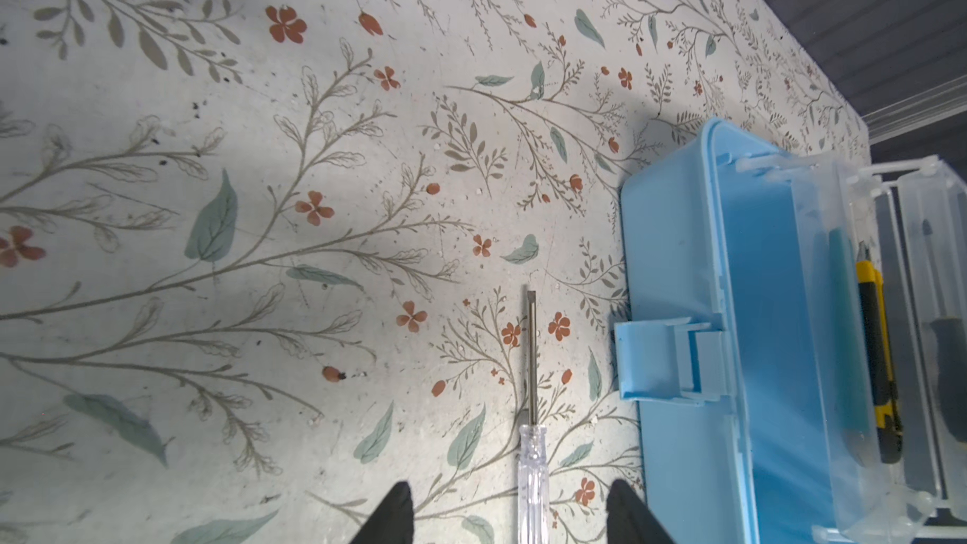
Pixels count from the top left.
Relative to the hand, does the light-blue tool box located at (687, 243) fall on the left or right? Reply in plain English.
The light-blue tool box located at (687, 243) is positioned to the gripper's right.
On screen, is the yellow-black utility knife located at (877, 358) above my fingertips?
Yes.
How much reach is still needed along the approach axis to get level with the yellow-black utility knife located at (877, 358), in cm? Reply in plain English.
To be level with the yellow-black utility knife located at (877, 358), the gripper must still advance 14.8 centimeters.
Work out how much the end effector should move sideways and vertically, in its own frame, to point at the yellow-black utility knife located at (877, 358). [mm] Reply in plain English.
In the tool frame, pointing the fingers straight at the yellow-black utility knife located at (877, 358) calls for a shift of 271 millimeters right and 65 millimeters down.
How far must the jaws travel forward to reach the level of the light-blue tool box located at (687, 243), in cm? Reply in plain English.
The gripper's remaining advance to be level with the light-blue tool box located at (687, 243) is 14.0 centimeters.
